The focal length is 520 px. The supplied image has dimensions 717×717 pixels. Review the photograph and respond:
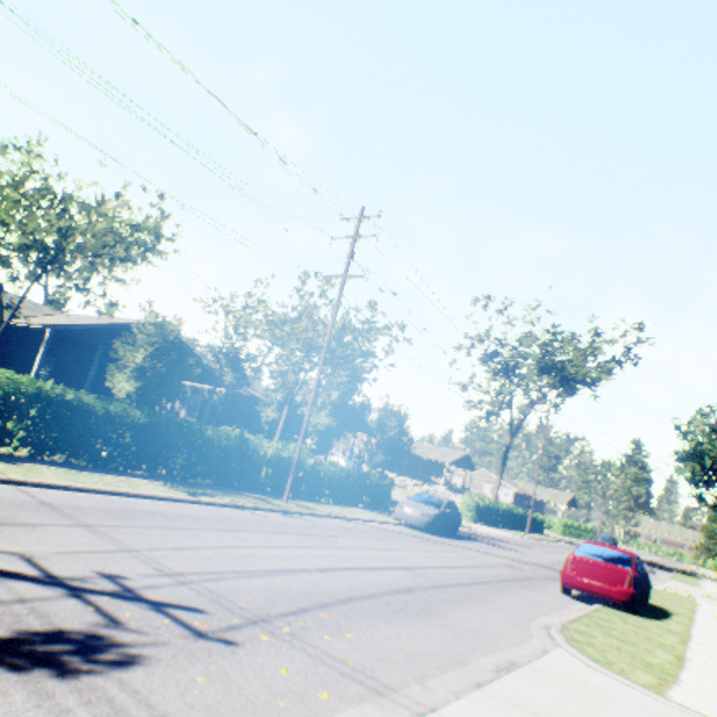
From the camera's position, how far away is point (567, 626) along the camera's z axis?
400 inches

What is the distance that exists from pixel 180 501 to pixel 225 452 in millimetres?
5725

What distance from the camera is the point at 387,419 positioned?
1323 inches

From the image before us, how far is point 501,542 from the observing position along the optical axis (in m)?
28.7

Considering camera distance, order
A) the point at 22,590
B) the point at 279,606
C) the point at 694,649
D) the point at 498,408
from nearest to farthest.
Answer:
the point at 22,590
the point at 279,606
the point at 694,649
the point at 498,408

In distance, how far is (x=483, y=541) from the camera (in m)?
26.9

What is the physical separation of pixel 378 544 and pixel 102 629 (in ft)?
37.5

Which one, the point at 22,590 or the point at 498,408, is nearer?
the point at 22,590

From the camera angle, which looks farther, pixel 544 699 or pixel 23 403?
pixel 23 403

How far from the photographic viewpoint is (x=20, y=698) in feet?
10.8

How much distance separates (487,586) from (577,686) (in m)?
6.33

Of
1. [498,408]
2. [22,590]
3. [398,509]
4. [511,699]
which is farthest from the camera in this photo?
[498,408]

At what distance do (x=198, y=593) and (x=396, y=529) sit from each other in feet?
51.3

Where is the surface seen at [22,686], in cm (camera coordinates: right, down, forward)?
(-229, 224, 343)

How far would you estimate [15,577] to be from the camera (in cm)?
532

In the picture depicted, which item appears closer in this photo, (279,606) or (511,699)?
(511,699)

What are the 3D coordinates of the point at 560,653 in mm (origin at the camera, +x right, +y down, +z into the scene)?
(3096, 4599, 8248)

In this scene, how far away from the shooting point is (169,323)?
73.2 feet

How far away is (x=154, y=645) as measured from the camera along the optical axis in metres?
4.62

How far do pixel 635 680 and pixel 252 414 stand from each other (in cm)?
4532

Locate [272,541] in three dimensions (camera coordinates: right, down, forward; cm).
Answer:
(-191, 401, 1129)

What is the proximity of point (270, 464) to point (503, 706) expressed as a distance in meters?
16.9

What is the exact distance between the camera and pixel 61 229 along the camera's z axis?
1593 centimetres
